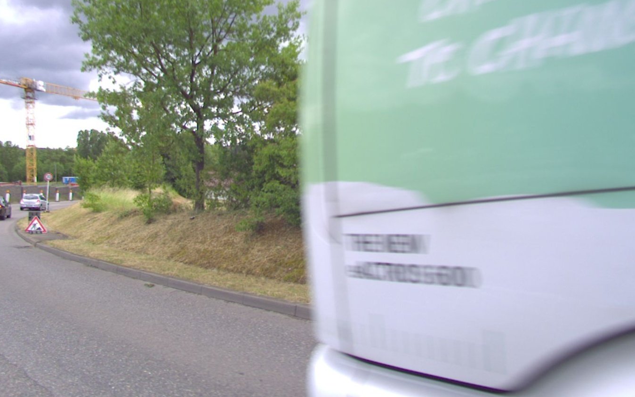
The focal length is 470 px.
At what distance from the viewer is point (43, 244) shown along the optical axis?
15434 millimetres

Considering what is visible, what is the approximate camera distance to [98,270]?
987cm

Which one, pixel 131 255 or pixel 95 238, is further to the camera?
pixel 95 238

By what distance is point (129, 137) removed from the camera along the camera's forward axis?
17497 millimetres

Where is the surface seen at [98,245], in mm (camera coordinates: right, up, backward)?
(-6783, -1416, -14009)

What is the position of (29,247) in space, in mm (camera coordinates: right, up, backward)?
(-9487, -1591, -14744)

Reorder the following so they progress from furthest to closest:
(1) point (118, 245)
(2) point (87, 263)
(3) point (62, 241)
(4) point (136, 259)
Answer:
(3) point (62, 241), (1) point (118, 245), (4) point (136, 259), (2) point (87, 263)

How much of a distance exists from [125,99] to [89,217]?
27.0 ft

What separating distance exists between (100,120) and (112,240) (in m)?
6.27

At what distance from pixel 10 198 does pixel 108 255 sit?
50.3 meters

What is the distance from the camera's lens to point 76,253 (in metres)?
12.4

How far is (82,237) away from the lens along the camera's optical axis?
15.9 metres

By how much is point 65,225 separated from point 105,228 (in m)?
6.65

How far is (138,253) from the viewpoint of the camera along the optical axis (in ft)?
39.3

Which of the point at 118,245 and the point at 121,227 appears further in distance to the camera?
the point at 121,227

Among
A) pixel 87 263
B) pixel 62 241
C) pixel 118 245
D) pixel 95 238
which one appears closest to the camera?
pixel 87 263

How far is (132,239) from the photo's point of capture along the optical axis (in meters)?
13.2

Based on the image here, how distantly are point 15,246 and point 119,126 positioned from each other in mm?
5829

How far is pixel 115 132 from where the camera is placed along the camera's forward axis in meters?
17.9

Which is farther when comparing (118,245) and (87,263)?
(118,245)

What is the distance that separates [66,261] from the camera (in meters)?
11.4

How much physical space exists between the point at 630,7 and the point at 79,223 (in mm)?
21944

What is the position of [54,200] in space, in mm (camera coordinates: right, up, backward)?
(-38030, -299, -65009)
